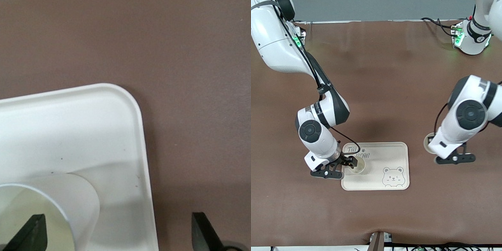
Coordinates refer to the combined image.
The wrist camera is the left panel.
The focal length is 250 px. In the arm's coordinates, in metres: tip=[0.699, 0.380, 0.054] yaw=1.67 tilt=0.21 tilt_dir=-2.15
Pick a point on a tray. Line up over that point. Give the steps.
Tray: pixel (57, 126)
Where the gripper would land: (132, 196)
Gap right in the picture ≈ -0.068 m
Gap up in the picture ≈ 0.062 m
Picture right, in the arm's axes = (cos(yaw), sin(yaw)) = (cos(1.67), sin(1.67)) = (-0.099, 0.995)
Picture up, in the arm's axes = (-sin(yaw), cos(yaw)) = (-0.995, -0.099)
Move = gap right × picture right + gap up × picture up = -0.068 × (-0.099, 0.995) + 0.062 × (-0.995, -0.099) = (-0.055, -0.074) m
Goal = tip + move = (0.699, 0.380) + (-0.055, -0.074) = (0.644, 0.306) m
Distance to move = √((-0.055)² + (-0.074)²) = 0.092 m
Lined up already (within 0.02 m)? 0.092 ≥ 0.02, so no
